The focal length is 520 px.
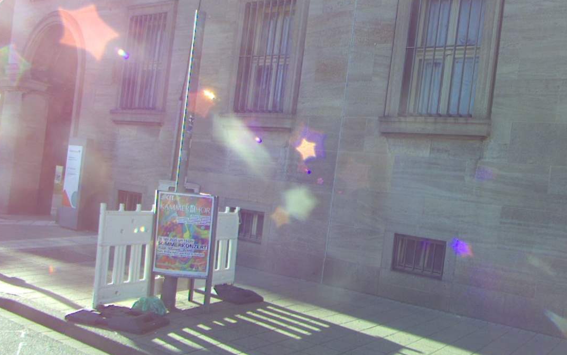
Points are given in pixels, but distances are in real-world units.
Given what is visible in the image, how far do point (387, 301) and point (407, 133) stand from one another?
2.36 m

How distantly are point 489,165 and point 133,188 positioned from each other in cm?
756

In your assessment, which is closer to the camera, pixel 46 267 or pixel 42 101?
pixel 46 267

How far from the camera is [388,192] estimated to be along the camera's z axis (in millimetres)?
7615

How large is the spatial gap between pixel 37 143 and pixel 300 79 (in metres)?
9.20

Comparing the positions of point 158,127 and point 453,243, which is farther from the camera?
point 158,127

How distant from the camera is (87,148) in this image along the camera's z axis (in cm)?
1201

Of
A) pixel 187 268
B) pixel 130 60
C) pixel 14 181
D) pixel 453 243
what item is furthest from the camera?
pixel 14 181

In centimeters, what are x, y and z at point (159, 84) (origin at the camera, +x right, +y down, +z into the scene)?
(-244, -178, 1115)

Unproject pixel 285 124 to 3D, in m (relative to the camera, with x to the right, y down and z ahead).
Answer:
(0.06, -0.85, 8.86)

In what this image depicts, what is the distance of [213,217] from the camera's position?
19.2ft

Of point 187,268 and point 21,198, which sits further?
point 21,198

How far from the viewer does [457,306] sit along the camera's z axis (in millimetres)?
6721

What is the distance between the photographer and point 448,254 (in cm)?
692

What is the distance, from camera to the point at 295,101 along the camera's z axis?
8889 mm

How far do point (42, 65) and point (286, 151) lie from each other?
9.08 metres

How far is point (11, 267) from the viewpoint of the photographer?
811cm

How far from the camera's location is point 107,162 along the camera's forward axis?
39.8ft

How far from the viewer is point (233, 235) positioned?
707 centimetres

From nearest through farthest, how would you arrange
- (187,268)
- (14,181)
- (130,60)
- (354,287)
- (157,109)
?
(187,268) → (354,287) → (157,109) → (130,60) → (14,181)

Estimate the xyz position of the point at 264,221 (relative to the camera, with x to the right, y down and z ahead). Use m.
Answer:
(-0.30, 0.74, 9.08)

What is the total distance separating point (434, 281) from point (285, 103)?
12.6 feet

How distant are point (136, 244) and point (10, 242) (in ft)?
18.3
